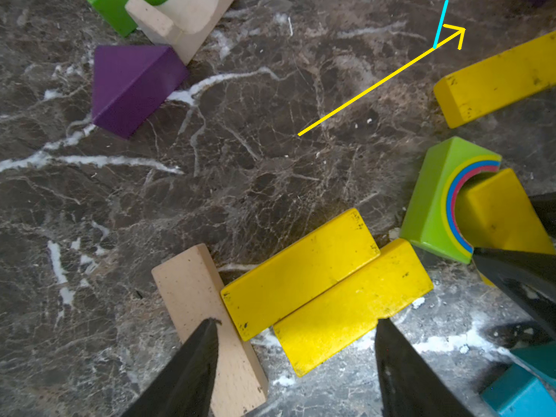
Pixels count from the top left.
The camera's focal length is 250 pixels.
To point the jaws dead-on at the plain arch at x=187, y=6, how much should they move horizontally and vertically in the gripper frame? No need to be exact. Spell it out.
left: sixty-eight millimetres / up: one hundred twelve millimetres
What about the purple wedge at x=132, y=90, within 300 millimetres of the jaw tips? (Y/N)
Y
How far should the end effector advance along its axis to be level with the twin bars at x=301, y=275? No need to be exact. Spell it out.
forty-five millimetres
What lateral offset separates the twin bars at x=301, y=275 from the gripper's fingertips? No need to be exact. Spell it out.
right: three millimetres
